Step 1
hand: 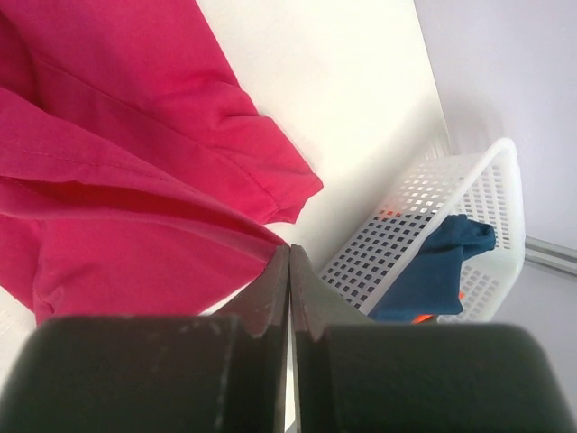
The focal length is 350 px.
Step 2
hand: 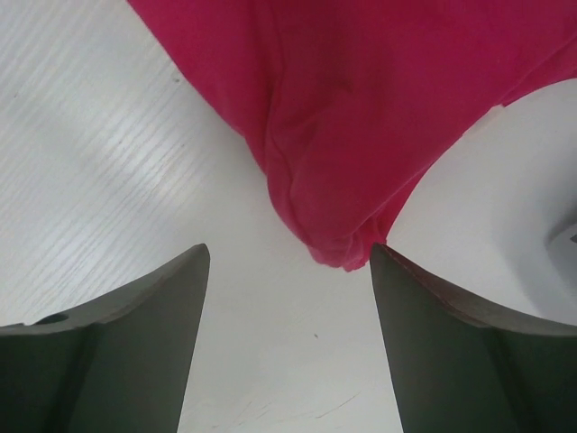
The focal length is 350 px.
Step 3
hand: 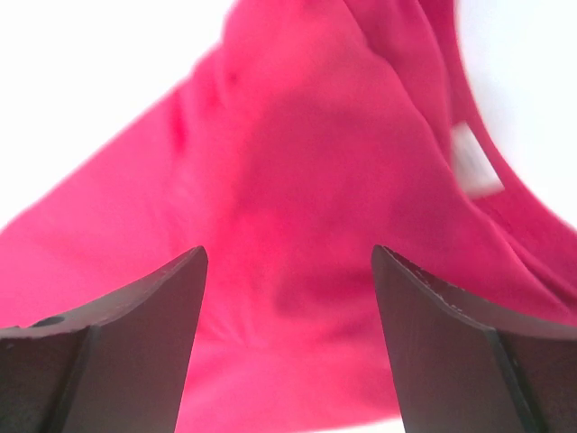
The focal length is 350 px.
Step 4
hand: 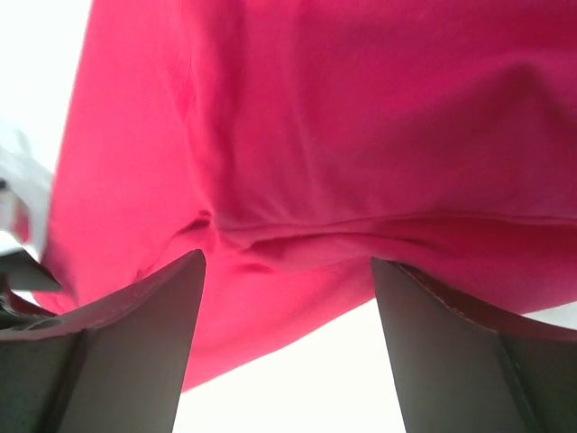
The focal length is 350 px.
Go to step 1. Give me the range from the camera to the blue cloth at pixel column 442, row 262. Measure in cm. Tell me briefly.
Approximately 31 cm.

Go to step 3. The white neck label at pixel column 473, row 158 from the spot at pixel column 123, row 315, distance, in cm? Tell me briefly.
Somewhere around 15 cm.

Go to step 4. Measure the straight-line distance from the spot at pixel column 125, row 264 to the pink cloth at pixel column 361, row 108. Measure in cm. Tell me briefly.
It's about 24 cm.

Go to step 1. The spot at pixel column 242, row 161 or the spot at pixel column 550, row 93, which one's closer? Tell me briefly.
The spot at pixel column 242, row 161.

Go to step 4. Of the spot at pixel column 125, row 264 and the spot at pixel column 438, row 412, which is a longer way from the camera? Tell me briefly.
The spot at pixel column 125, row 264 is more distant.

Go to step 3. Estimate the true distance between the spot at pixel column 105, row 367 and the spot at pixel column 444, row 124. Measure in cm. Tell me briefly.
Around 15 cm.

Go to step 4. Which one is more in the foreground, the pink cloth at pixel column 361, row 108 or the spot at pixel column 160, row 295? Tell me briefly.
The spot at pixel column 160, row 295 is nearer.

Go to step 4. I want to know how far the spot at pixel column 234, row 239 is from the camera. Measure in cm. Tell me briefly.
18 cm, roughly.

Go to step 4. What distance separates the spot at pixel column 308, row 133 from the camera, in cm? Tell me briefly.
It's 14 cm away.

